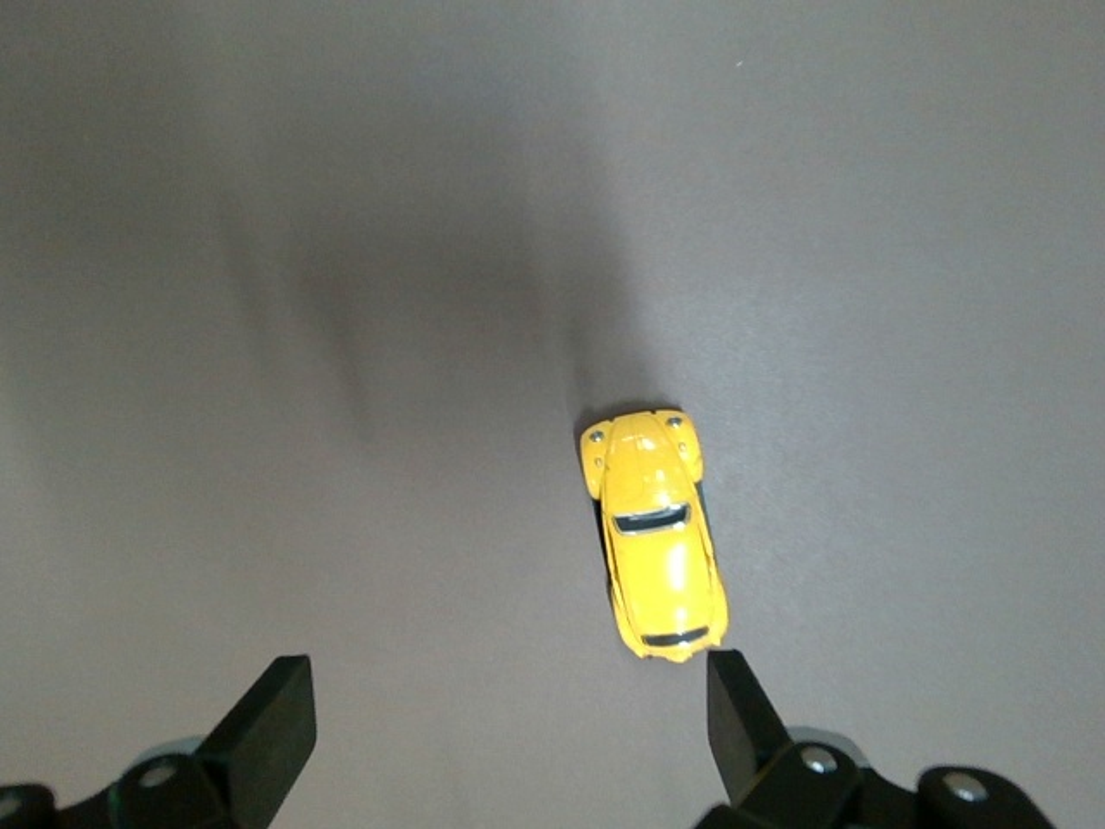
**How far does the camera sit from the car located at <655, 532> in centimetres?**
25.1 centimeters.

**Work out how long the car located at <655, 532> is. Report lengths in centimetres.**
10.1 centimeters.

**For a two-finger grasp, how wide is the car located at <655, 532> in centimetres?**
4.1 centimeters.

